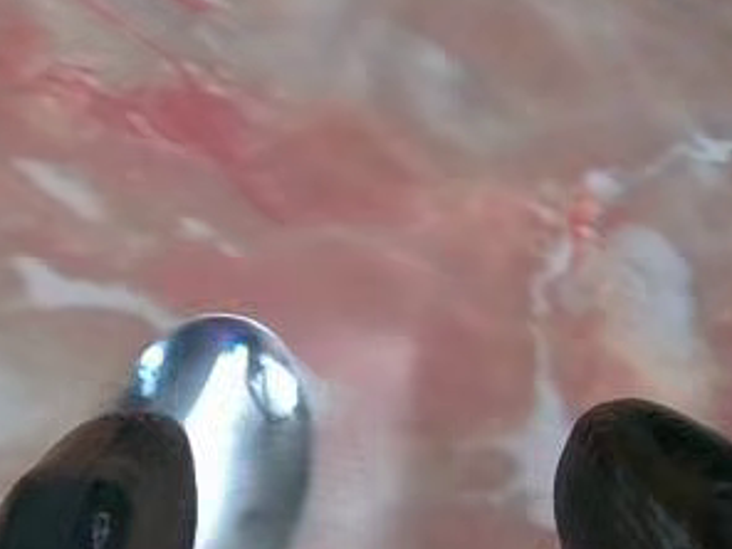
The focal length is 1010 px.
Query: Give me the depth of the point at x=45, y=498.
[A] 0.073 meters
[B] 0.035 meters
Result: A
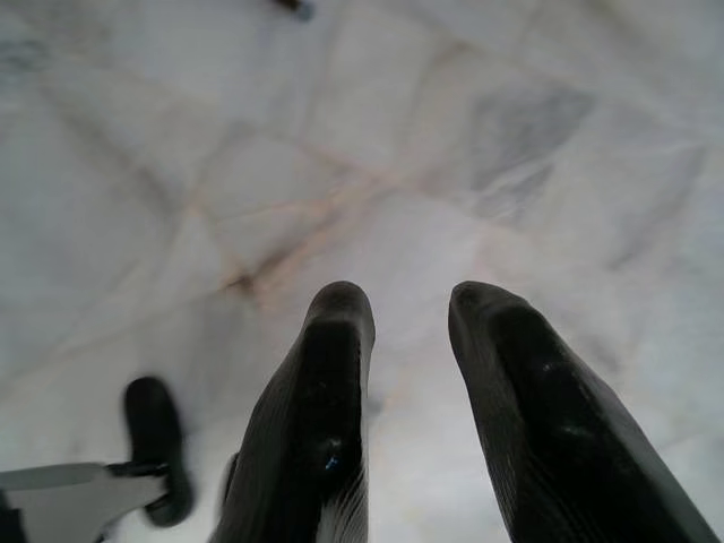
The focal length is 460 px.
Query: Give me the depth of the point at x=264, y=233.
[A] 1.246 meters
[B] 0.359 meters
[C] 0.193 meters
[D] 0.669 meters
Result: D
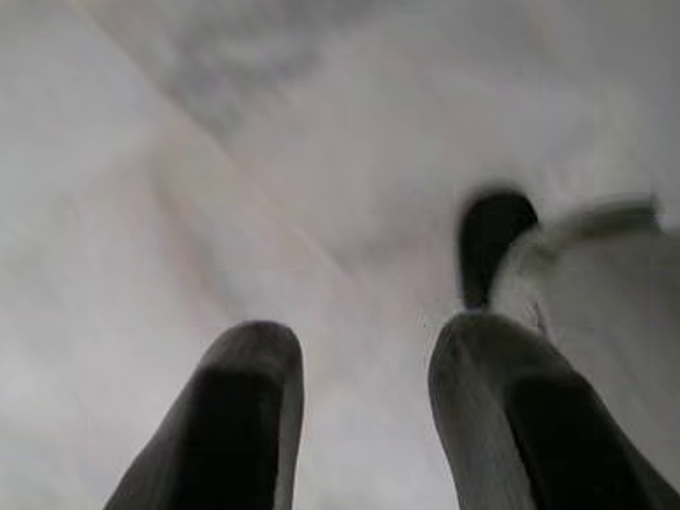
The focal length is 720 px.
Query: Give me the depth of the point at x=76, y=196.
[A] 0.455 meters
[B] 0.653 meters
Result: B
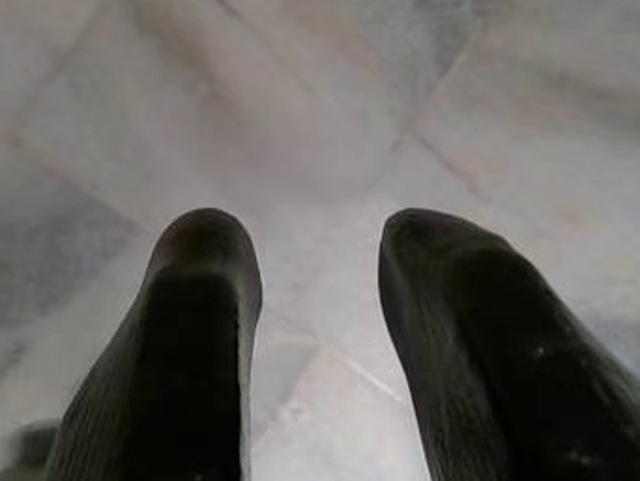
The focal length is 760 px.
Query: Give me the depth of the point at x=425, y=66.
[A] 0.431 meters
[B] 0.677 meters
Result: B
